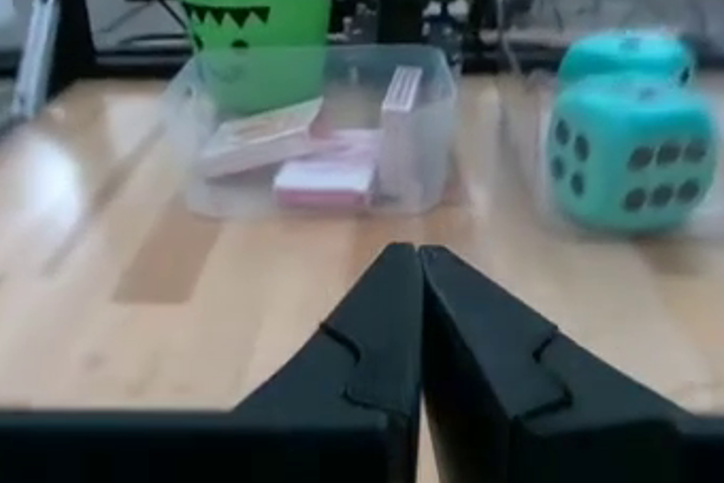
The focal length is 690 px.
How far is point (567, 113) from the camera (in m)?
0.444
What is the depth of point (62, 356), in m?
0.353
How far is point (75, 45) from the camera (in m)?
0.765
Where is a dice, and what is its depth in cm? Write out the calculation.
Location: (631, 147)
Edge pixels: (546, 154), (716, 154)
Size in the image = 716 - 546 = 170 px
Actual size ≈ 10.3 cm
Distance = focal length * actual size / size in the image = 690 * 10.3 / 170 = 41.8 cm
